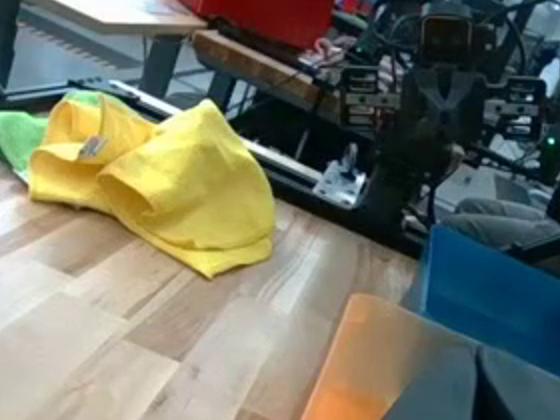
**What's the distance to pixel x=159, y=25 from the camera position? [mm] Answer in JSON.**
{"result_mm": 1646}

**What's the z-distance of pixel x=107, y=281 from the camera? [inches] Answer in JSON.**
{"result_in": 18.5}

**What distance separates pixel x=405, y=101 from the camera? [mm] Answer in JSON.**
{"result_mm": 577}

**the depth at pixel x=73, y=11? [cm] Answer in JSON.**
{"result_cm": 142.5}

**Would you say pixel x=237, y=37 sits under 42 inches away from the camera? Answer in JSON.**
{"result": false}

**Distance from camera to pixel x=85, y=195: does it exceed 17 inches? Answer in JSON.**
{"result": true}

